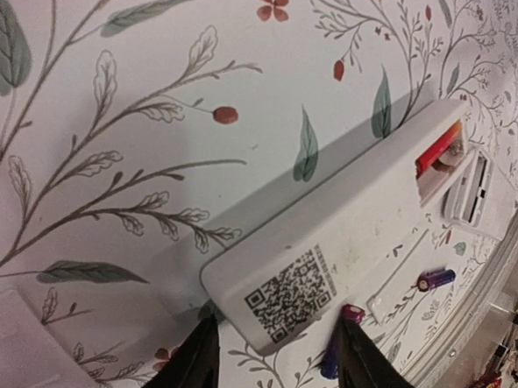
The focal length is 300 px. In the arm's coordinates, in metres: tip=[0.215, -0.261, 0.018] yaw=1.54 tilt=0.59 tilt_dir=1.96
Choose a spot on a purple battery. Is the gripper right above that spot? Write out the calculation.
Purple battery: at (329, 375)
Where the gripper would land: (278, 331)
Error right in the picture ≈ 0.037 m
Error up in the picture ≈ -0.058 m
Picture right, in the arm's axes = (cos(yaw), sin(yaw)) = (cos(1.54), sin(1.54)) = (0.031, 1.000)
Picture up, in the arm's axes = (-sin(yaw), cos(yaw)) = (-1.000, 0.031)
Move = error right × picture right + error up × picture up = 0.037 × (0.031, 1.000) + (-0.058) × (-1.000, 0.031) = (0.059, 0.035) m
Target = tip + move = (0.215, -0.261) + (0.059, 0.035) = (0.274, -0.226) m
Length of the move = √(0.059² + 0.035²) = 0.069 m
Lined up (within 0.02 m)? 0.069 ≥ 0.02, so no
